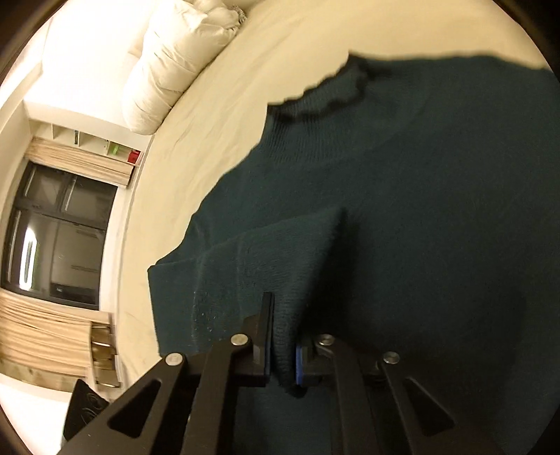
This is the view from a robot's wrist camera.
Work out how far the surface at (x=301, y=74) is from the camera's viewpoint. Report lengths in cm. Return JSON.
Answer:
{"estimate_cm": 18.8}
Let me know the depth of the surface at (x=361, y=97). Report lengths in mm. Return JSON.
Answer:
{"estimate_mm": 128}
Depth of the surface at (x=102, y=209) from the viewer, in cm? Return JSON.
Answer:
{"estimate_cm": 201.1}
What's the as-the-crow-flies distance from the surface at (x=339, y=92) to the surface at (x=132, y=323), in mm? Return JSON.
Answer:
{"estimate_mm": 747}
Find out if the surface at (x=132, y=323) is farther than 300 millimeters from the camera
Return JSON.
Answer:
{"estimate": true}
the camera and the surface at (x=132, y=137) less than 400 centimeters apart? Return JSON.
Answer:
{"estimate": true}
